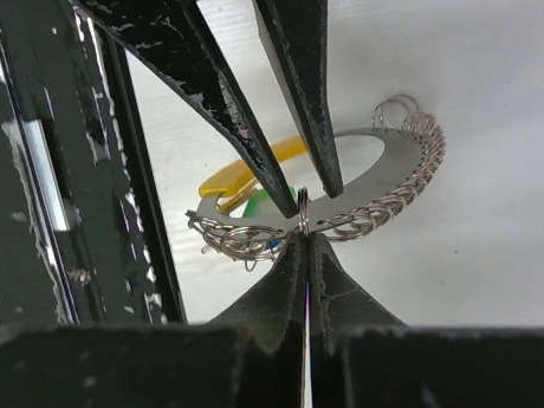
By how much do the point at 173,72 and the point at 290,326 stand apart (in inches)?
2.54

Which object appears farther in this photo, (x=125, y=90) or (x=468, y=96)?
(x=125, y=90)

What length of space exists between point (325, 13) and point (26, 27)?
0.777 ft

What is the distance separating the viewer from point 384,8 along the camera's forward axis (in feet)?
0.794

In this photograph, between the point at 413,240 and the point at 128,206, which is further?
the point at 128,206

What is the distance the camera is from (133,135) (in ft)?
0.923

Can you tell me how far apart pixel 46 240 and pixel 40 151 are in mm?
55

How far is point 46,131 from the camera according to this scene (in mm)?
290

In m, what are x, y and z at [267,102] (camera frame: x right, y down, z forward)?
(-0.002, -0.058, 0.264)

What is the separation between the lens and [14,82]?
28.5cm

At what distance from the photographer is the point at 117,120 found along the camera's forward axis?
0.920 feet

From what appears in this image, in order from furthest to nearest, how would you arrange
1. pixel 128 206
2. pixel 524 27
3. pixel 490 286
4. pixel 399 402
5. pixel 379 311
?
pixel 128 206
pixel 490 286
pixel 524 27
pixel 379 311
pixel 399 402

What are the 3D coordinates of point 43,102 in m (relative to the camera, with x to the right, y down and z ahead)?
(-0.136, -0.061, 0.286)

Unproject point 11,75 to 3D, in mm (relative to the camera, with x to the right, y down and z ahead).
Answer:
(-154, -77, 285)

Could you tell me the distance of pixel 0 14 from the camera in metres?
0.277

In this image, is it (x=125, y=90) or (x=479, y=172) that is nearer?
(x=479, y=172)

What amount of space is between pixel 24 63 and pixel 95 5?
0.228m

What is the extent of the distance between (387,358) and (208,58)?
9.1cm

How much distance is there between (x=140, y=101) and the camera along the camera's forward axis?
27.7 centimetres

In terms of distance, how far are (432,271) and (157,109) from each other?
0.616 feet

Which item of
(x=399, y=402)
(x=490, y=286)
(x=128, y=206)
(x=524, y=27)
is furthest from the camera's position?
(x=128, y=206)

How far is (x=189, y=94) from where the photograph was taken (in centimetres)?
11.3

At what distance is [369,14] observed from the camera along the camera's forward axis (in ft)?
0.800
